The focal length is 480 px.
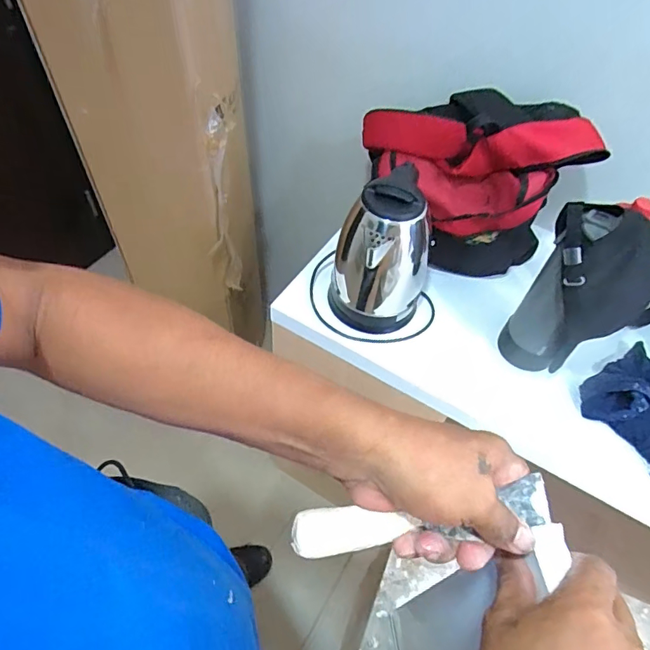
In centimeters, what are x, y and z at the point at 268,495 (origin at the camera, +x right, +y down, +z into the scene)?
(-17.1, 51.2, 143.8)

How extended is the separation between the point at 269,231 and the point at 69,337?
139.1 cm

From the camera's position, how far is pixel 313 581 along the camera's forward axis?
1258 millimetres

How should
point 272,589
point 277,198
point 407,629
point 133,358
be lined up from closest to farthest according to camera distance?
point 133,358, point 407,629, point 272,589, point 277,198

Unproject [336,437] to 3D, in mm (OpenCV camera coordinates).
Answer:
(7, 66, 282)

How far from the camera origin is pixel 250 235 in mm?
1162

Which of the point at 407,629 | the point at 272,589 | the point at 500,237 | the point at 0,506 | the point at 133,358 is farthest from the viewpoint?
the point at 272,589

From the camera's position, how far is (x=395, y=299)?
0.815 metres

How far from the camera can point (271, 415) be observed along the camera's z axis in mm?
290

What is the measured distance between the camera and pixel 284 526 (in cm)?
137.4

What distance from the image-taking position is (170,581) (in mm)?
297

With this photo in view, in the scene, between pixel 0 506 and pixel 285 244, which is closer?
pixel 0 506

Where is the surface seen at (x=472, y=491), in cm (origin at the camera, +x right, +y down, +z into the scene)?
(8.4, 9.5, 27.2)

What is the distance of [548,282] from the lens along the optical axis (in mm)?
671

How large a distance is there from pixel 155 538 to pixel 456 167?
687 millimetres

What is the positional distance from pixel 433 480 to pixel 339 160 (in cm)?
125.9

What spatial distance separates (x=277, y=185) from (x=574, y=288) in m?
1.098

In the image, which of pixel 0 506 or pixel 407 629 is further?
pixel 407 629

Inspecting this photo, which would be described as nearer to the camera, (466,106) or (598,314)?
(598,314)

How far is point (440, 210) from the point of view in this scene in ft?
2.659

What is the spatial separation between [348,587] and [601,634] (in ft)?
3.705

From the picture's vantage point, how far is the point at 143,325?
0.308 metres

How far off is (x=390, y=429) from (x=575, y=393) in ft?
2.043
